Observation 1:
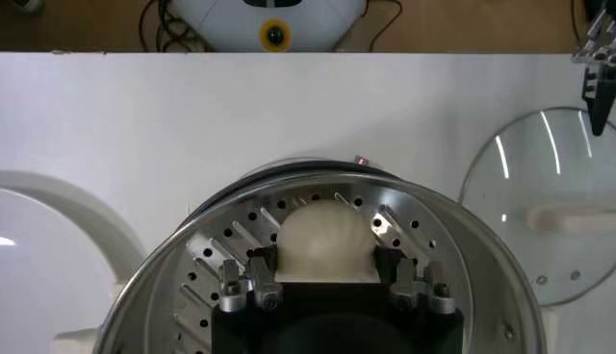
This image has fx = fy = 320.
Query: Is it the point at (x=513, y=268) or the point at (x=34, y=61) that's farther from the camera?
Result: The point at (x=34, y=61)
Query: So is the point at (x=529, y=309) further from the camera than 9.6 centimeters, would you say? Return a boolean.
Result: True
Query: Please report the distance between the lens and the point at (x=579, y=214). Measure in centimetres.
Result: 37.0 centimeters
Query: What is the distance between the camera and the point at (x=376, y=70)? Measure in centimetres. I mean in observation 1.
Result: 39.4 centimeters
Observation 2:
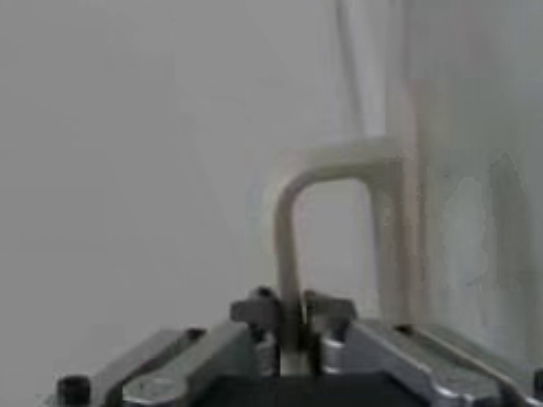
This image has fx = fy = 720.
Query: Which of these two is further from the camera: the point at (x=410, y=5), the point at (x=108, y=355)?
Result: The point at (x=108, y=355)
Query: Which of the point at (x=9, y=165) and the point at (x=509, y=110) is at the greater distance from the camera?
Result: The point at (x=9, y=165)
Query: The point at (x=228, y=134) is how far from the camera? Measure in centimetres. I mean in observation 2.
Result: 57.4 centimeters
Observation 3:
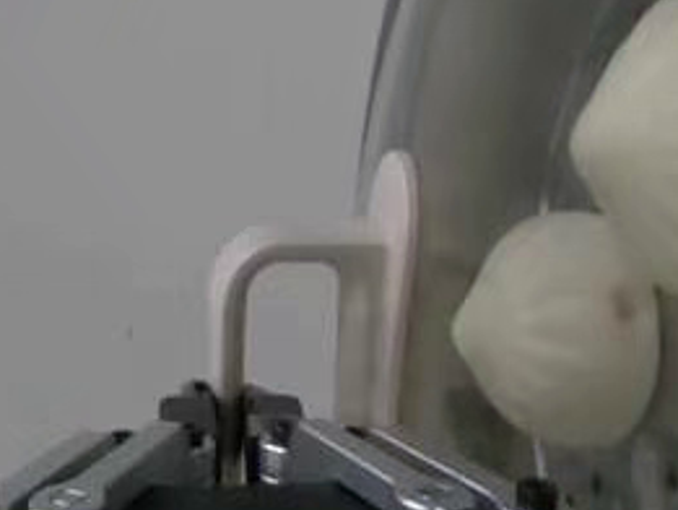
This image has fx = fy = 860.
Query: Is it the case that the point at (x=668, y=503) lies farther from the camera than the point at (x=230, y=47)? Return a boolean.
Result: False
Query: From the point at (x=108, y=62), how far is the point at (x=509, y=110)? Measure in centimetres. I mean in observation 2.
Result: 40.3 centimeters
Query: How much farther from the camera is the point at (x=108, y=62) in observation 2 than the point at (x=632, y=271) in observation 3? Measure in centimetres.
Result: 29.3 centimeters
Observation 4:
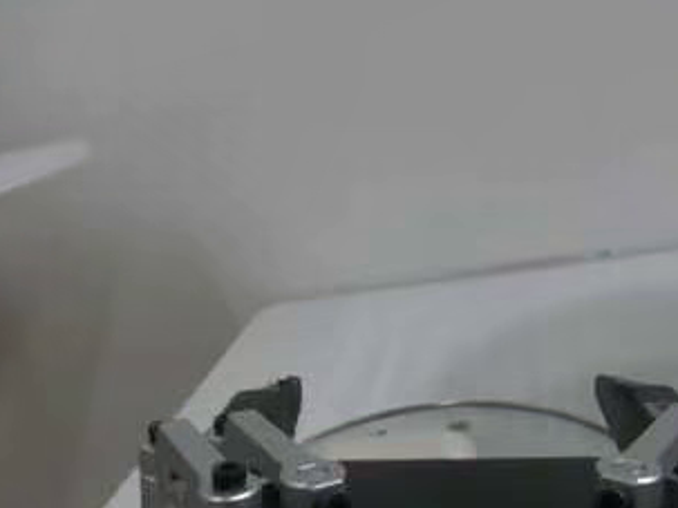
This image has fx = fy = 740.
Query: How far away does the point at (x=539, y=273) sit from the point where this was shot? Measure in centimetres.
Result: 68.5 centimeters
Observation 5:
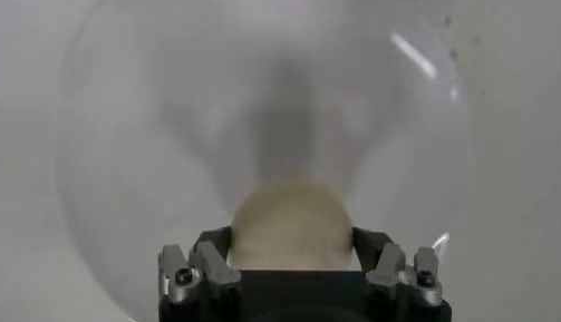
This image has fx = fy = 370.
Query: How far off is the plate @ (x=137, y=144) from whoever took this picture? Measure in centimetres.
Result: 27.4 centimeters
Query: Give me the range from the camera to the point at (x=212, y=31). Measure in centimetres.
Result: 27.4 centimeters
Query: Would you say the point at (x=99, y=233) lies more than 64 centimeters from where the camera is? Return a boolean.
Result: False
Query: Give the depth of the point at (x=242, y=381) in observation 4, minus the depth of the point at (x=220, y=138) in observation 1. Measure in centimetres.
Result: 23.5 centimeters
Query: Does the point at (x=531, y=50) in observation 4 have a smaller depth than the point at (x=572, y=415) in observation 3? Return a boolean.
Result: False
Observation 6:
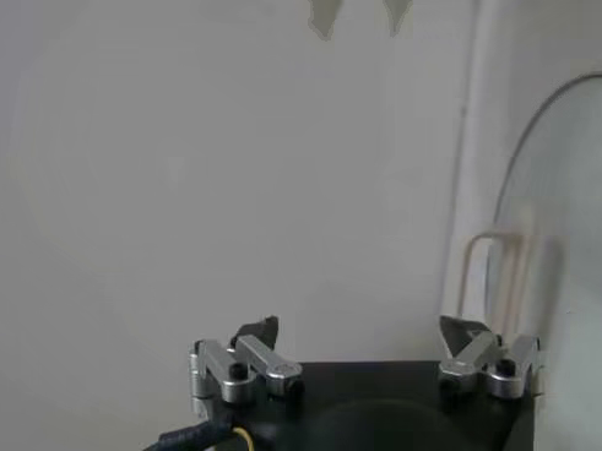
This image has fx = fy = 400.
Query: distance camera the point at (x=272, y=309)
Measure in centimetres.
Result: 73.9 centimeters
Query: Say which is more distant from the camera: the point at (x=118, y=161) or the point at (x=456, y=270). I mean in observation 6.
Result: The point at (x=118, y=161)
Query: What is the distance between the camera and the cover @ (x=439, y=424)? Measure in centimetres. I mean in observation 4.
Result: 47.7 centimeters
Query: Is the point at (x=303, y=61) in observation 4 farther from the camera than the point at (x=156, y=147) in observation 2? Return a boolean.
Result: True
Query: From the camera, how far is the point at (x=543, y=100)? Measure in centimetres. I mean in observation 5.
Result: 32.5 centimeters
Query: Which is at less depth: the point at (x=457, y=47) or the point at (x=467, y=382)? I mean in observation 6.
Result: The point at (x=467, y=382)
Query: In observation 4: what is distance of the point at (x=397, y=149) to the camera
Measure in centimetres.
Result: 69.7 centimeters
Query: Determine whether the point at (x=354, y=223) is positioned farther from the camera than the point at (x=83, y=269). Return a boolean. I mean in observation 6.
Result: False
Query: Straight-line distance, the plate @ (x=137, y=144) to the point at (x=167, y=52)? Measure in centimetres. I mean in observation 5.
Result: 7.3 centimeters
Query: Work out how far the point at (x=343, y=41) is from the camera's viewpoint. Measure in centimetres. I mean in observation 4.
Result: 67.6 centimeters
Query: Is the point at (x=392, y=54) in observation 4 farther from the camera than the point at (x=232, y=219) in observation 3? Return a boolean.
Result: True
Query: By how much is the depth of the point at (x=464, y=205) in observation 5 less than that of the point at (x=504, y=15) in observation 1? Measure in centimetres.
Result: 80.1 centimeters
